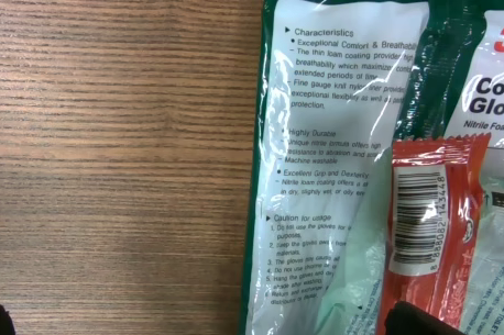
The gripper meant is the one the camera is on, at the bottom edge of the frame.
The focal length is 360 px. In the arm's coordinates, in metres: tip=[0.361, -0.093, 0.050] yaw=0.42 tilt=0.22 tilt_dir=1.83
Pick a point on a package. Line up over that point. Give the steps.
Package: pixel (337, 60)
Going straight down, the gripper lands at: (193, 244)
Error right in the picture ≈ 0.050 m
Error up in the picture ≈ 0.074 m
Picture right, in the arm's axes = (cos(yaw), sin(yaw)) = (cos(0.42), sin(0.42)) = (0.913, 0.408)
Picture up, in the arm's axes = (-sin(yaw), cos(yaw)) = (-0.408, 0.913)
Move = error right × picture right + error up × picture up = 0.050 × (0.913, 0.408) + 0.074 × (-0.408, 0.913) = (0.015, 0.088) m
Goal = tip + move = (0.361, -0.093) + (0.015, 0.088) = (0.376, -0.005) m
Length of the move = √(0.015² + 0.088²) = 0.089 m
Lined up before moving (within 0.02 m)? 0.089 ≥ 0.02, so no
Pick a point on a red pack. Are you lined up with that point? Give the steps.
Red pack: pixel (437, 191)
Going straight down, the gripper lands at: (193, 244)
Error right in the picture ≈ 0.067 m
Error up in the picture ≈ 0.035 m
Picture right, in the arm's axes = (cos(yaw), sin(yaw)) = (cos(0.42), sin(0.42)) = (0.913, 0.408)
Picture up, in the arm's axes = (-sin(yaw), cos(yaw)) = (-0.408, 0.913)
Move = error right × picture right + error up × picture up = 0.067 × (0.913, 0.408) + 0.035 × (-0.408, 0.913) = (0.047, 0.059) m
Goal = tip + move = (0.361, -0.093) + (0.047, 0.059) = (0.408, -0.034) m
Length of the move = √(0.047² + 0.059²) = 0.075 m
Lined up (within 0.02 m)? 0.075 ≥ 0.02, so no
